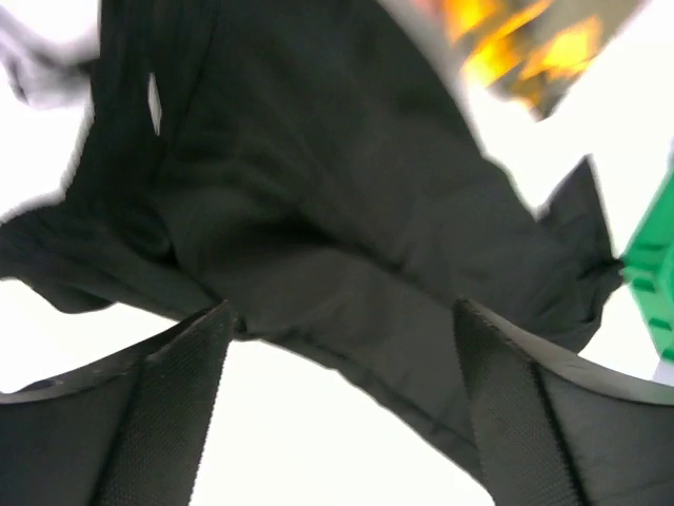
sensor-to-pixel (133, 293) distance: 241 mm.
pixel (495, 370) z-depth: 107 mm.
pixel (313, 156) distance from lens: 280 mm.
